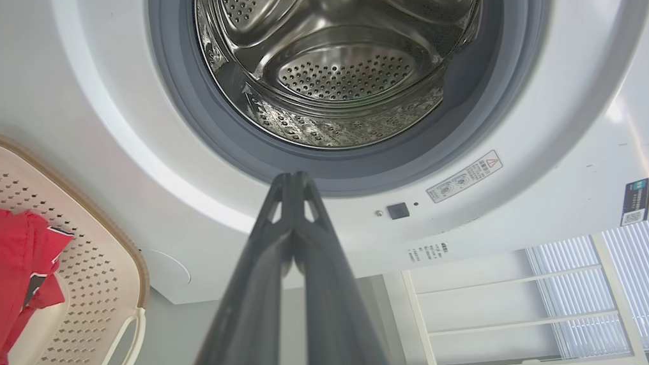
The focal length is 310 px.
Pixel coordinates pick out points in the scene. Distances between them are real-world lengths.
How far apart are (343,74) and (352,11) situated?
0.434 feet

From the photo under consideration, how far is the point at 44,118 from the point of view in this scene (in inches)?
12.62

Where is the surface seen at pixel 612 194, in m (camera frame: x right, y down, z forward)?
(0.297, 0.012, 0.337)

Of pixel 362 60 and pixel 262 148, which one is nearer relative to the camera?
pixel 262 148

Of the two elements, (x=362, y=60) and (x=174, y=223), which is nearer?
(x=174, y=223)

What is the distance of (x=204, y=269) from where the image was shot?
48.5 cm

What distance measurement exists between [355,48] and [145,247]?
1.792ft

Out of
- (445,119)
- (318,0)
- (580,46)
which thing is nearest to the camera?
(580,46)

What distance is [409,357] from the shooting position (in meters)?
2.261

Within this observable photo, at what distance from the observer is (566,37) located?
0.849ft

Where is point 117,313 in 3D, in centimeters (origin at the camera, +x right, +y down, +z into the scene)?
(-27.4, 17.5, 39.7)

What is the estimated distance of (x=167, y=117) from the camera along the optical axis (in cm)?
33.4

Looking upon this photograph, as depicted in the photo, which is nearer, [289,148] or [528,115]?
[528,115]

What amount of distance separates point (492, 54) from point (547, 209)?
7.30 inches

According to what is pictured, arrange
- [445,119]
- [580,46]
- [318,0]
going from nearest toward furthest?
1. [580,46]
2. [445,119]
3. [318,0]

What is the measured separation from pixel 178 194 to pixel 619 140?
468 millimetres

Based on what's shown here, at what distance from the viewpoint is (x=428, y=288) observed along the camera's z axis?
7.380 feet

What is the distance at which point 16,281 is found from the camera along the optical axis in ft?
0.949

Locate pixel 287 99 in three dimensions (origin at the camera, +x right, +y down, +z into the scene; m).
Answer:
(-0.089, -0.197, 0.725)

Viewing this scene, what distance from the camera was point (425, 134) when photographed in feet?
1.178

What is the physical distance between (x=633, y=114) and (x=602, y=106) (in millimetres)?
30

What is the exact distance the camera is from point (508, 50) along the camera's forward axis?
0.267 meters

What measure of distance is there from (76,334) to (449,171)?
0.517 metres
